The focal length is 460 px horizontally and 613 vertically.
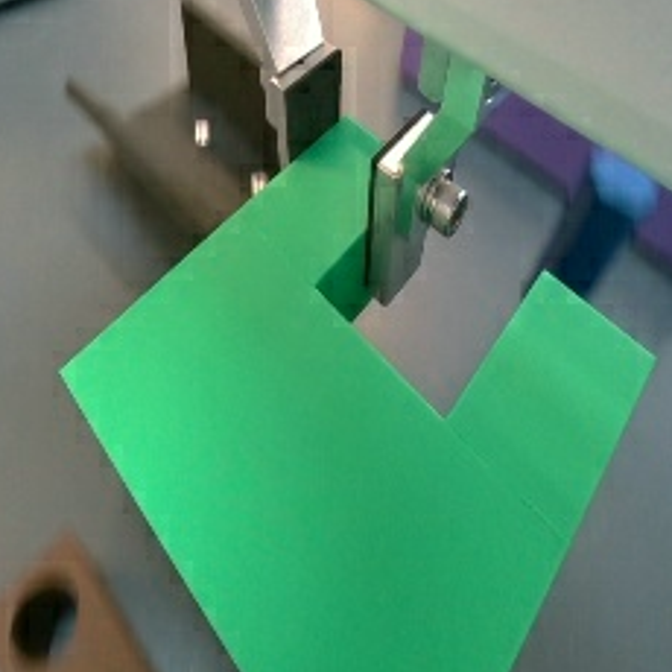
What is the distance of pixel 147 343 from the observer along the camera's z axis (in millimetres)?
115

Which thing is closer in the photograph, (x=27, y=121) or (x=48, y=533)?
(x=48, y=533)

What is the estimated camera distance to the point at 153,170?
0.218 metres

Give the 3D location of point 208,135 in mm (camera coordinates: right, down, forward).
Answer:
(-78, -92, 275)

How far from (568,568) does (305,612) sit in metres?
0.148

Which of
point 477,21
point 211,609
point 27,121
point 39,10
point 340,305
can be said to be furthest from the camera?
point 39,10

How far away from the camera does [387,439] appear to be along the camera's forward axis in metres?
0.106

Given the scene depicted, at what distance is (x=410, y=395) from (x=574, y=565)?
13.2 cm

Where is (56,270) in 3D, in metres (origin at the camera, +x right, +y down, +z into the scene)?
(-0.145, -0.026, 0.232)

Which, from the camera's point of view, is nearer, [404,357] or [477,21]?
[477,21]

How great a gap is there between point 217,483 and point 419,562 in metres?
0.045

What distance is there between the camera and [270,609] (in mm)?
91

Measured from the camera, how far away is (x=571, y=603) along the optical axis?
7.33 inches

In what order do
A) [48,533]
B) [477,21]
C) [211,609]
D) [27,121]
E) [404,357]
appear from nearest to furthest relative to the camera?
[477,21] → [211,609] → [48,533] → [404,357] → [27,121]

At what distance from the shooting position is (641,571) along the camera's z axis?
196 millimetres

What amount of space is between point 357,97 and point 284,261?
0.234 m

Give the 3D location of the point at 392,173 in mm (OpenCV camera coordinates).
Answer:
(14, -31, 115)

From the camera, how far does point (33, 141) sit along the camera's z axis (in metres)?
0.273

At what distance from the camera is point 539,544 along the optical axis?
0.320ft

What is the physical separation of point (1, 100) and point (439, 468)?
33.2cm

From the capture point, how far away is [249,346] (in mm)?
116

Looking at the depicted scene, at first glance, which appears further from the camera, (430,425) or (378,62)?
(378,62)

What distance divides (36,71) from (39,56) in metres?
0.015
